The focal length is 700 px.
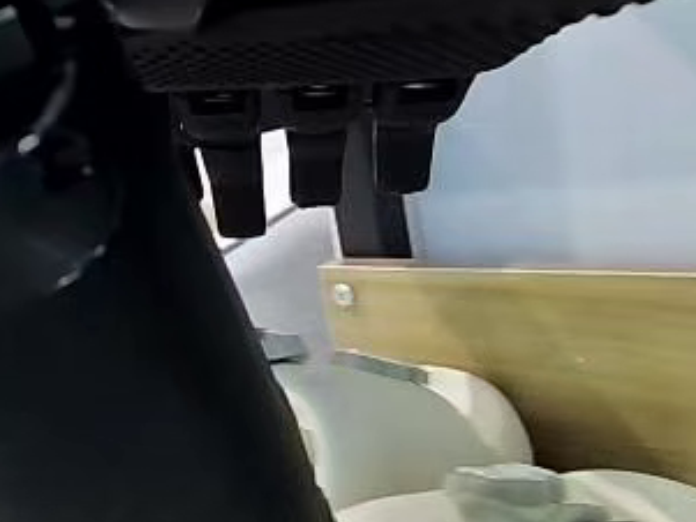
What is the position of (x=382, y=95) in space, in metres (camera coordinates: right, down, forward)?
(0.006, -0.031, 0.134)

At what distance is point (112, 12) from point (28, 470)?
38 mm

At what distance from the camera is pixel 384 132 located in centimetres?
15.1

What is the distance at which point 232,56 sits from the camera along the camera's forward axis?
6.8 centimetres

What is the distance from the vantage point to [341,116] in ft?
0.462

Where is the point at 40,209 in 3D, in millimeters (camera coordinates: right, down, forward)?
(-22, -4, 47)

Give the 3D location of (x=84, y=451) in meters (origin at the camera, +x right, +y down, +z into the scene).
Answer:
(-0.022, 0.016, 0.055)

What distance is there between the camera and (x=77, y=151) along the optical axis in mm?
48

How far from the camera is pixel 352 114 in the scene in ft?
0.462

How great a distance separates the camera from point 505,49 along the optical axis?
2.88 inches

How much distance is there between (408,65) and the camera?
2.96 inches

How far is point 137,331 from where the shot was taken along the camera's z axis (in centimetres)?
5.3

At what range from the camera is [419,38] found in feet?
0.219
